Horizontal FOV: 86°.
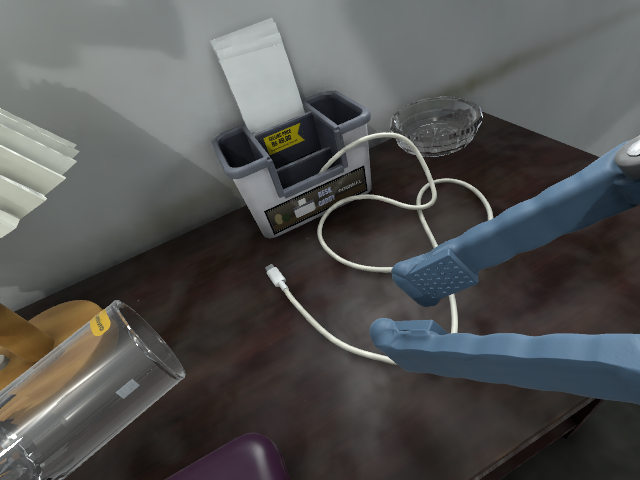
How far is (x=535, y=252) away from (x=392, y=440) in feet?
0.586

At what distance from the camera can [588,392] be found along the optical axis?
0.105 metres

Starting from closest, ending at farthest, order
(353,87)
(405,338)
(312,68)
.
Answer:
1. (405,338)
2. (312,68)
3. (353,87)

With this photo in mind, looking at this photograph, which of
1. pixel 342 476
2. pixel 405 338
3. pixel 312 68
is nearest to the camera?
pixel 405 338

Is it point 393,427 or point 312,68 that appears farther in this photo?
point 312,68

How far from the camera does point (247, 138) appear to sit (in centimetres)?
35.1

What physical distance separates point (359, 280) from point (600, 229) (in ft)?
0.632

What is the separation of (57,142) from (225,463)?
0.695 feet

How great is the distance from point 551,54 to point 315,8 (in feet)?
1.223

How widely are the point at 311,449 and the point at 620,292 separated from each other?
227mm

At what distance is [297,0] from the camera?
31.4cm

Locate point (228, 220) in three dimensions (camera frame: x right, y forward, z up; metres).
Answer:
(-0.104, 0.386, 0.022)

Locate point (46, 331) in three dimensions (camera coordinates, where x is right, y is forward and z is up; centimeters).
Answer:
(-23.3, 29.0, -7.8)

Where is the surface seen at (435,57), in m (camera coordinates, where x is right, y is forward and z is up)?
(0.139, 0.409, 0.219)

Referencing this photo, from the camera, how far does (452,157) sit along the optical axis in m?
0.377

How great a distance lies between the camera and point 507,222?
0.161 metres

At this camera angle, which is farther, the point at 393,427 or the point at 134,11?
the point at 134,11

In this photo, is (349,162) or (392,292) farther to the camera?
(349,162)

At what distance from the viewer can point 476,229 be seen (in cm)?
17.5

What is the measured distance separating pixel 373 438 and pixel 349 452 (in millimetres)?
16

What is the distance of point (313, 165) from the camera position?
0.340 m

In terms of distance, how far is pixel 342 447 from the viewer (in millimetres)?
200

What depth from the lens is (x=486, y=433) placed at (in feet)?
0.621
